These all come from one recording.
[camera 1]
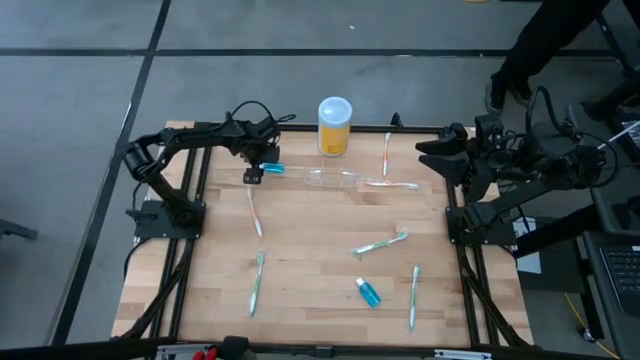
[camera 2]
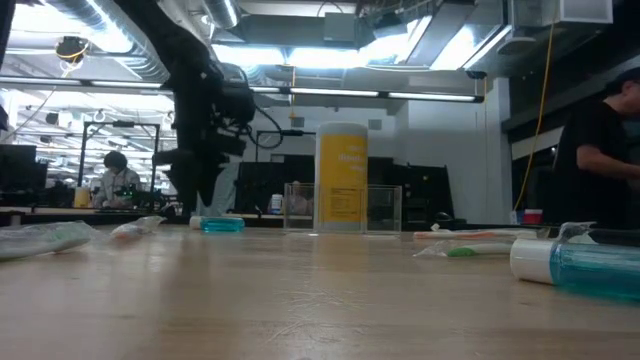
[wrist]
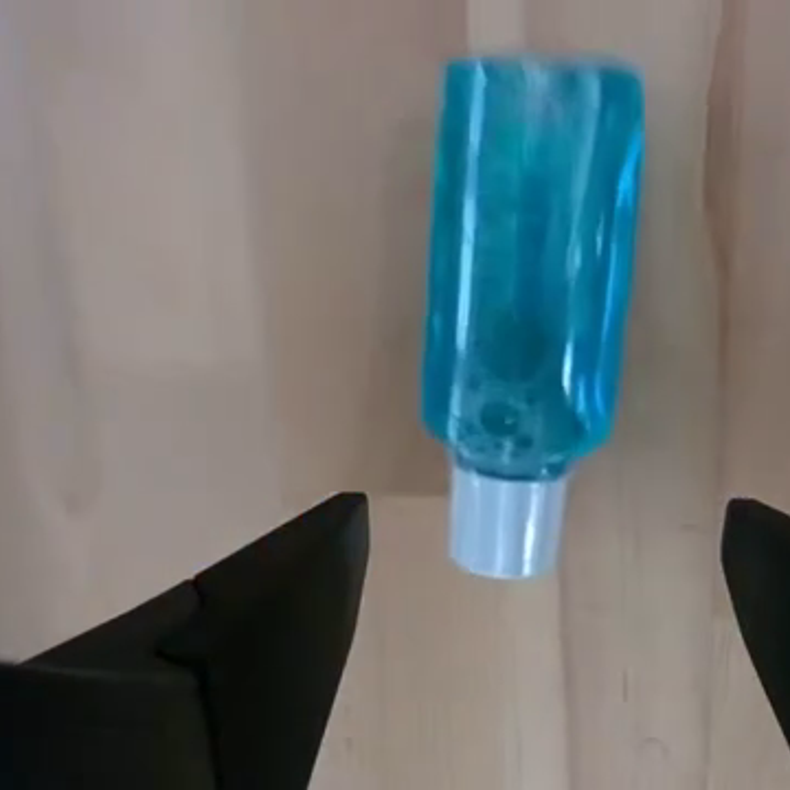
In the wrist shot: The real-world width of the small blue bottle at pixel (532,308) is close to 3.4 cm.
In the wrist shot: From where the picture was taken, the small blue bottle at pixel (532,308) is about 11.5 cm away.
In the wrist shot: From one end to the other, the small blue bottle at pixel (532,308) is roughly 9.0 cm.
